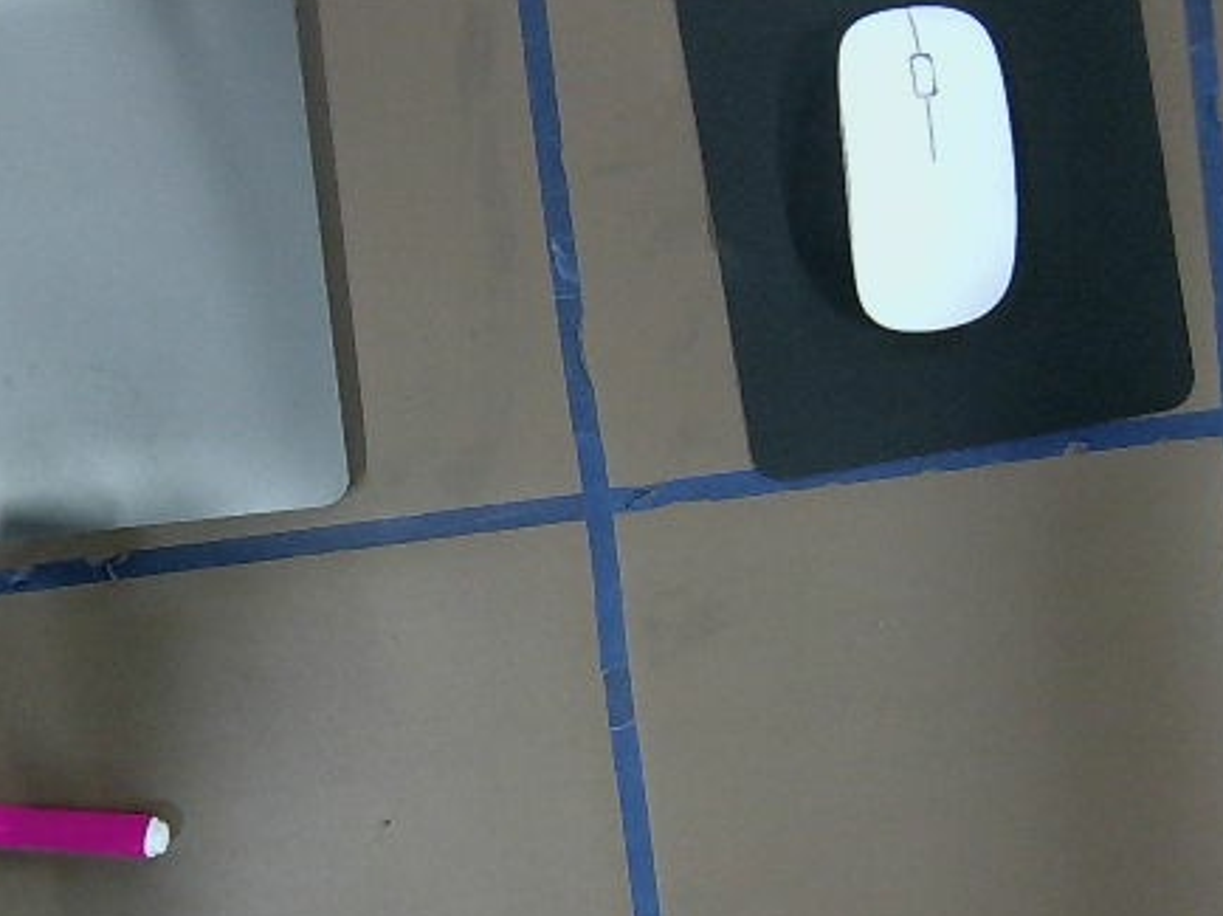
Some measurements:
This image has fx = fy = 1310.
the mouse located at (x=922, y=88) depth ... 45.1 cm
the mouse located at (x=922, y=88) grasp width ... 5.8 cm
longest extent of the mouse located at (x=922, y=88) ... 11.3 cm
